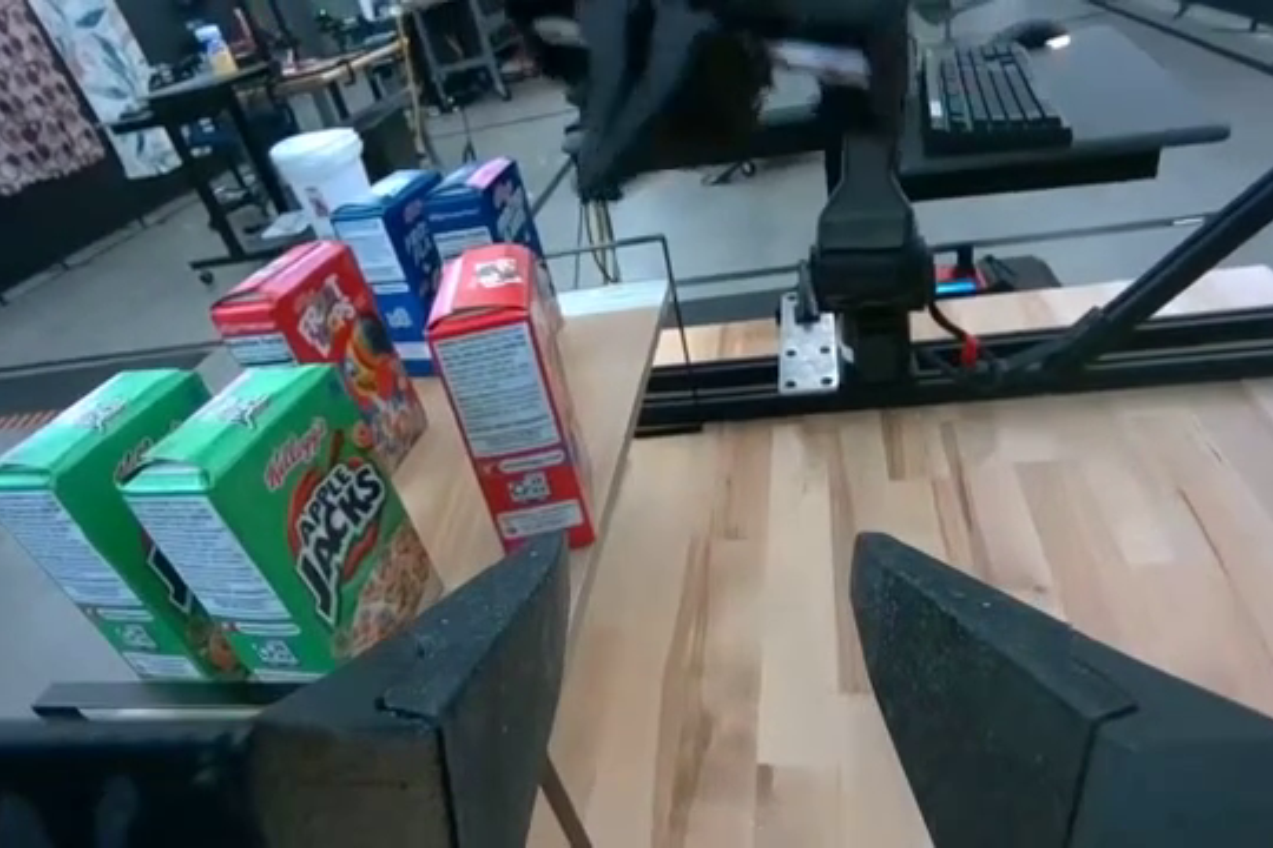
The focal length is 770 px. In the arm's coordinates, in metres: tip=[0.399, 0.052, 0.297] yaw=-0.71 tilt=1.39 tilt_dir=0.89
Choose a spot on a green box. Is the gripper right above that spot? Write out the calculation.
Green box: at (267, 505)
Spot straight below the gripper: below the image
Error right in the image ≈ -0.148 m
Error up in the image ≈ 0.120 m
Image right, in the arm's axes = (cos(yaw), sin(yaw)) = (cos(-0.71), sin(-0.71)) = (0.758, -0.652)
Image up, in the arm's axes = (-sin(yaw), cos(yaw)) = (0.652, 0.758)
Move = error right × image right + error up × image up = -0.148 × (0.758, -0.652) + 0.120 × (0.652, 0.758) = (-0.034, 0.187) m
Target = tip + move = (0.399, 0.052) + (-0.034, 0.187) = (0.365, 0.239) m
Length of the move = √((-0.034)² + 0.187²) = 0.190 m
Lined up (within 0.02 m)? 0.190 ≥ 0.02, so no
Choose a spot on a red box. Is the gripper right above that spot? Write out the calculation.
Red box: at (491, 326)
Spot straight below the gripper: below the image
Error right in the image ≈ -0.074 m
Error up in the image ≈ 0.183 m
Image right, in the arm's axes = (cos(yaw), sin(yaw)) = (cos(-0.71), sin(-0.71)) = (0.758, -0.652)
Image up, in the arm's axes = (-sin(yaw), cos(yaw)) = (0.652, 0.758)
Move = error right × image right + error up × image up = -0.074 × (0.758, -0.652) + 0.183 × (0.652, 0.758) = (0.063, 0.187) m
Target = tip + move = (0.399, 0.052) + (0.063, 0.187) = (0.462, 0.239) m
Length of the move = √(0.063² + 0.187²) = 0.197 m
Lined up (within 0.02 m)? 0.197 ≥ 0.02, so no
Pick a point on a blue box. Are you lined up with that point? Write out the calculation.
Blue box: at (383, 232)
Spot straight below the gripper: below the image
Error right in the image ≈ -0.178 m
Error up in the image ≈ 0.379 m
Image right, in the arm's axes = (cos(yaw), sin(yaw)) = (cos(-0.71), sin(-0.71)) = (0.758, -0.652)
Image up, in the arm's axes = (-sin(yaw), cos(yaw)) = (0.652, 0.758)
Move = error right × image right + error up × image up = -0.178 × (0.758, -0.652) + 0.379 × (0.652, 0.758) = (0.112, 0.403) m
Target = tip + move = (0.399, 0.052) + (0.112, 0.403) = (0.511, 0.455) m
Length of the move = √(0.112² + 0.403²) = 0.418 m
Lined up (within 0.02 m)? 0.418 ≥ 0.02, so no
